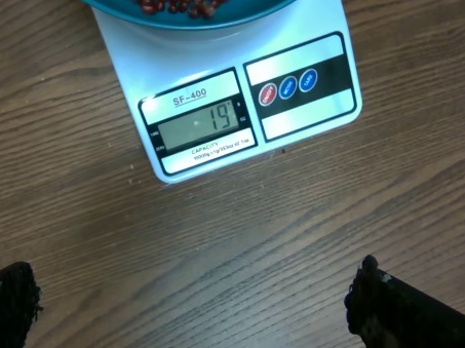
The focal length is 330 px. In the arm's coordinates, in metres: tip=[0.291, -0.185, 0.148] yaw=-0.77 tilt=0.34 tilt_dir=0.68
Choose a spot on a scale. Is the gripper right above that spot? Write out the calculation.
Scale: at (238, 89)
Going straight down, the gripper lands at: (189, 184)
Offset right in the picture ~ 0.031 m
Offset up in the picture ~ 0.067 m
Picture right, in the arm's axes = (cos(yaw), sin(yaw)) = (cos(-0.77), sin(-0.77)) = (0.718, -0.696)
Picture up, in the arm's axes = (-sin(yaw), cos(yaw)) = (0.696, 0.718)
Move = offset right * picture right + offset up * picture up = 0.031 * (0.718, -0.696) + 0.067 * (0.696, 0.718) = (0.069, 0.027) m
Goal = tip + move = (0.291, -0.185) + (0.069, 0.027) = (0.360, -0.158) m
Distance to move = sqrt(0.069**2 + 0.027**2) = 0.074 m
Lined up (within 0.02 m)? 0.074 >= 0.02, so no
